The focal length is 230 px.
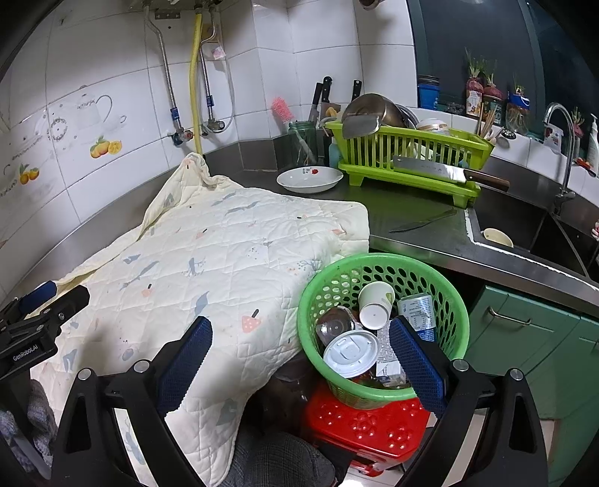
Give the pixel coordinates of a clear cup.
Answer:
[333,324]

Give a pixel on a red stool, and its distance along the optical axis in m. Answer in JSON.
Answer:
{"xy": [367, 427], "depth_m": 0.366}

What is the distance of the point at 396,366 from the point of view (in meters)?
0.312

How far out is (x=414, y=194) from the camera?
547mm

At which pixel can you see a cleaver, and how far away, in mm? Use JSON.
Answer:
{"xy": [446, 173], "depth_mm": 436}

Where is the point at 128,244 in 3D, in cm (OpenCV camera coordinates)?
(-44.2, -2.7, 47.9)

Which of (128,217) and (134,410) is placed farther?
(128,217)

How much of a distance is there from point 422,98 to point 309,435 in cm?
108.0

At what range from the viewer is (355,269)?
42.6cm

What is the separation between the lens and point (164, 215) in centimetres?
58.4

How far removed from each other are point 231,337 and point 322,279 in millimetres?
185

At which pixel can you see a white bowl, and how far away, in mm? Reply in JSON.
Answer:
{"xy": [310, 179], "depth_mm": 664}

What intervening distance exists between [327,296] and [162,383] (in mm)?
370

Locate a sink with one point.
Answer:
[524, 232]

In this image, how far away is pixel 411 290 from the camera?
1.340 feet

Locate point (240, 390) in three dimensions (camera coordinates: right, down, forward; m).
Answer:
(-0.077, 0.179, 0.260)

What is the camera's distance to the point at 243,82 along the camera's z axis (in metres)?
0.640

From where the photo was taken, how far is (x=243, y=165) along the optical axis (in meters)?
0.851

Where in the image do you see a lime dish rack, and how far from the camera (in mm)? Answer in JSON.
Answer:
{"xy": [412, 157], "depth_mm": 461}

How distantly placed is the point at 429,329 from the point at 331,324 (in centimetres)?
16.7

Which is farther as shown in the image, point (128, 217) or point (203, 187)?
point (203, 187)

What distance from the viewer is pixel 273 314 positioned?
30.3cm

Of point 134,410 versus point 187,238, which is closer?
point 134,410
